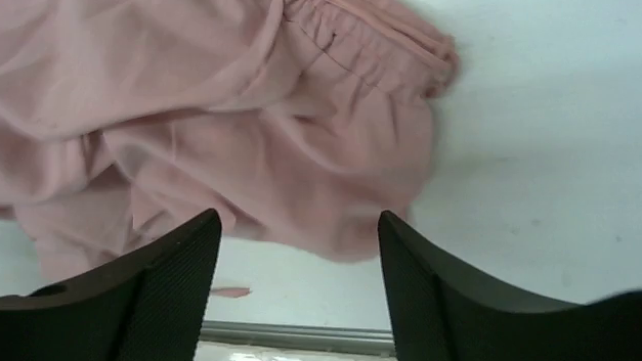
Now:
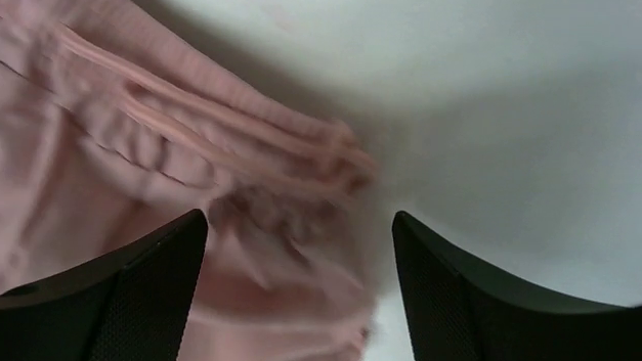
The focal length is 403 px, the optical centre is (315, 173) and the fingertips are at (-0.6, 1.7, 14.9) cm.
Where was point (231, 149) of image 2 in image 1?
[376, 45]
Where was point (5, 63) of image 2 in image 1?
out of view
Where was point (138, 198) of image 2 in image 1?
[305, 70]
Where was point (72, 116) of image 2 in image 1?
[285, 6]
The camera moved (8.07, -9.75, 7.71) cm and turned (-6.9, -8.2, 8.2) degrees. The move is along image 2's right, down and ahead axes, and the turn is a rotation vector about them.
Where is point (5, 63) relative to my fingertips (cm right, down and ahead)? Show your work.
Same point in image 1: out of view, so can't triangulate
Estimated depth ≈ 13.6 cm
Right of the camera ≈ -10.6 cm
Down from the camera ≈ -3.8 cm
From the fingertips = (right, down, depth) − fingertips = (-10.6, -3.8, 13.6) − (-0.6, 1.7, 14.9) = (-10.0, -5.5, -1.3) cm
Between the fingers? no
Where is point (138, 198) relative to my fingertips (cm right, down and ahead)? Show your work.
Same point in image 1: (305, 70)
Lens distortion: small
With the camera's turn undone = (305, 70) rotated by (6.9, 8.2, -8.2) degrees = (345, 14)
Disparity in x = 345 − 138 = 207 px
Pixels from centre = 345 − 315 = 30 px
Depth = (focal length × move right − pixels from centre × move ahead) / disparity = (403 × 8.07 − 30 × 7.71) / 207 = (3252.21 − 231.3) / 207 = 3020.91 / 207 = 14.6 cm
Right of the camera = (x − centre x) × depth / focal length = (138 − 315) × 14.6 / 403 = -6.4 cm
Down from the camera = (y − centre y) × depth / focal length = (198 − 173) × 14.6 / 403 = 0.9 cm
From the fingertips = (right, down, depth) − fingertips = (-6.4, 0.9, 14.6) − (-0.6, 1.7, 14.9) = (-5.8, -0.8, -0.3) cm
Between the fingers? no
